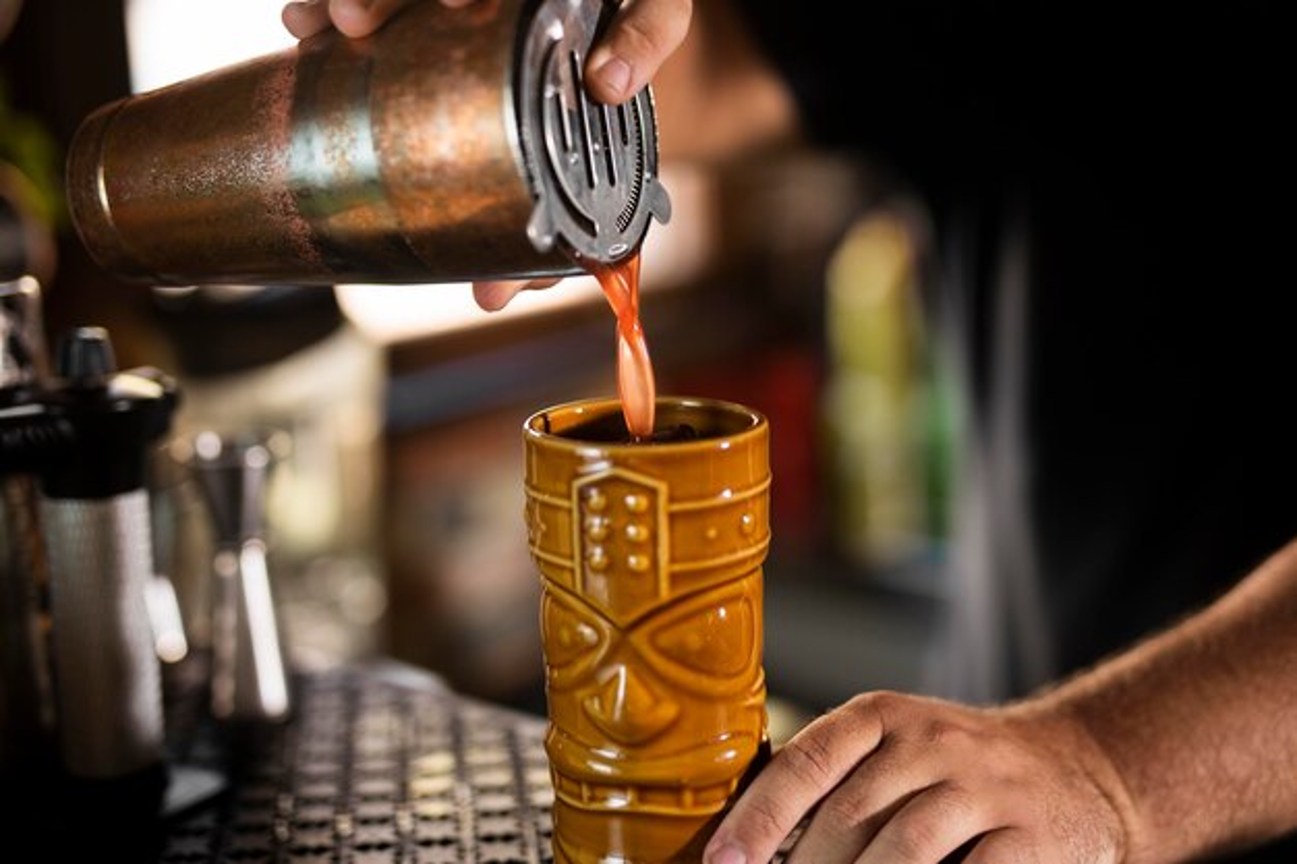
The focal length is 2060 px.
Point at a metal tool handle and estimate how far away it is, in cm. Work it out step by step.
Position in the image: (104, 635)
Edge pixels: (94, 500), (112, 775)
Size in the image = √((112 − 94)² + (775 − 500)²) = 276 px
True size ≈ 10.2 cm
Depth = focal length × true size ÷ size in the image = 2060 × 10.2 ÷ 276 = 76.1 cm
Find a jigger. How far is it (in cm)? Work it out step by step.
Position in the image: (241, 579)
Edge pixels: (228, 436), (253, 720)
Size in the image = √((253 − 228)² + (720 − 436)²) = 285 px
True size ≈ 11.6 cm
Depth = focal length × true size ÷ size in the image = 2060 × 11.6 ÷ 285 = 83.8 cm
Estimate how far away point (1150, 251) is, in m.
1.07
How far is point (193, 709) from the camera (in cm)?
87.1
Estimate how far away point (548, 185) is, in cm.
63.3
